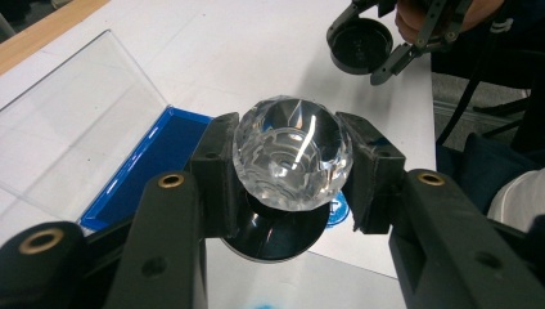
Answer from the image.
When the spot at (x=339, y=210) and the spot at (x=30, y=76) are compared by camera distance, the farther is the spot at (x=30, y=76).
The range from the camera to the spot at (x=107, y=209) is 0.215m.
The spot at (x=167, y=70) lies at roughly 0.345m from the camera.
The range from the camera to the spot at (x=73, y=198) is 0.237m.
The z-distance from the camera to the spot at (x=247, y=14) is 0.429m.
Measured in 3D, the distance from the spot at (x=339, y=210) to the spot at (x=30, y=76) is 0.389m.
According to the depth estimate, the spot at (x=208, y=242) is 0.215m from the camera.
